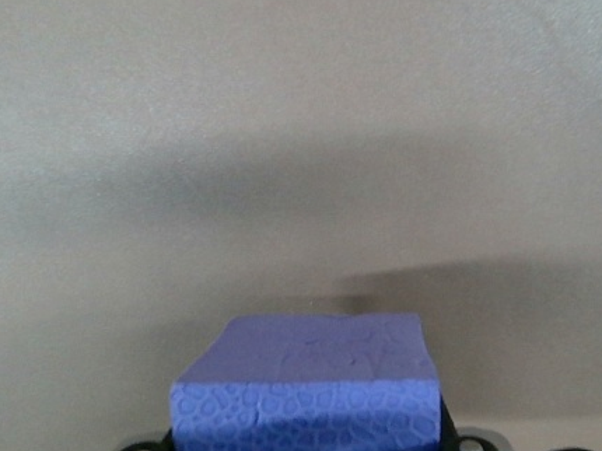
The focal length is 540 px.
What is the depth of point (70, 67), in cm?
20.8
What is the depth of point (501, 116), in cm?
18.7
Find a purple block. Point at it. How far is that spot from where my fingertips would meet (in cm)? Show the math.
Where the fingertips would meet: at (320, 397), depth ≈ 16.4 cm
Purple block: at (307, 415), depth ≈ 11.7 cm
Ahead = object depth - fingertip depth = 11.7 - 16.4 = -4.7 cm
Right of the fingertips ≈ 0.0 cm
Down from the fingertips ≈ -1.3 cm
Distance = √(ahead² + right² + down²) = √((-4.7)² + 0.0² + (-1.3)²) = 4.9 cm
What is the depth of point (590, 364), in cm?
19.8
